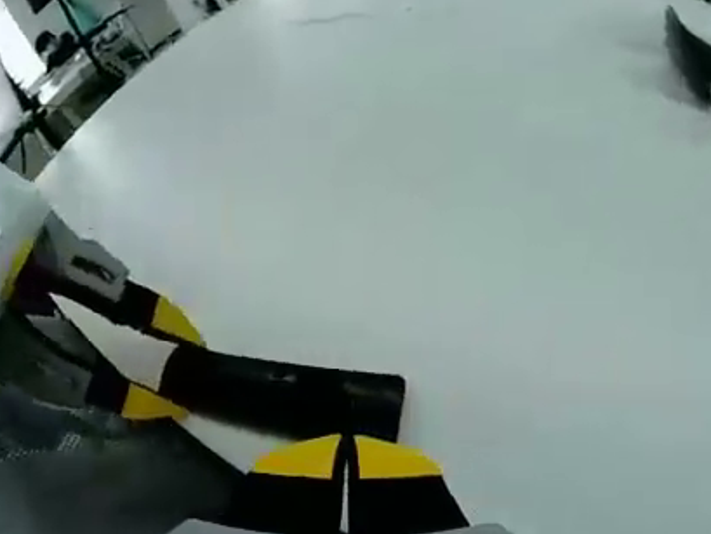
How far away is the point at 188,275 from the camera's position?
0.26 metres

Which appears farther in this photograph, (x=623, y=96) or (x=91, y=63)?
(x=91, y=63)

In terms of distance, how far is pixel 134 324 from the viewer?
0.605 feet

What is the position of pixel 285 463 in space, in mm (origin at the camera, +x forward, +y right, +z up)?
(81, -17, -49)

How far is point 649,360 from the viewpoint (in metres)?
0.15

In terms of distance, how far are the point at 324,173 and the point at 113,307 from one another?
186mm

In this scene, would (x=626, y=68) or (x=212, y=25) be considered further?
(x=212, y=25)

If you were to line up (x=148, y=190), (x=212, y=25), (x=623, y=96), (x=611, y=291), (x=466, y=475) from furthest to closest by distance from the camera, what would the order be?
(x=212, y=25), (x=148, y=190), (x=623, y=96), (x=611, y=291), (x=466, y=475)

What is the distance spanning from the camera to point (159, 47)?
305.9 cm

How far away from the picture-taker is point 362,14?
49.1 centimetres

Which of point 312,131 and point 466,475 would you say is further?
point 312,131

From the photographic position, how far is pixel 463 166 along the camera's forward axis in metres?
0.25

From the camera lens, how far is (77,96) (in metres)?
1.38

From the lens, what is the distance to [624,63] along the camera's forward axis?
286 mm

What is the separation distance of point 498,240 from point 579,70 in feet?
0.83

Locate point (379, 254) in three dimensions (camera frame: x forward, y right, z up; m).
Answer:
(0.230, 0.015, 0.008)

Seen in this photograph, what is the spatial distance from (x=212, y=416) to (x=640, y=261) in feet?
0.91

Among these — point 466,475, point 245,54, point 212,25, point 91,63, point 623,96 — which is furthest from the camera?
point 91,63

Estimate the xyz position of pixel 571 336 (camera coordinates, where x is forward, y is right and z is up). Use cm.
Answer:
(17.0, 11.6, -3.8)

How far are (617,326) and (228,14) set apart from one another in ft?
3.47

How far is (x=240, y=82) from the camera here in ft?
1.45

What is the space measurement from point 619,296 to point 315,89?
1.156 feet

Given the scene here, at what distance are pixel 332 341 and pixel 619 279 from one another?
0.18 meters
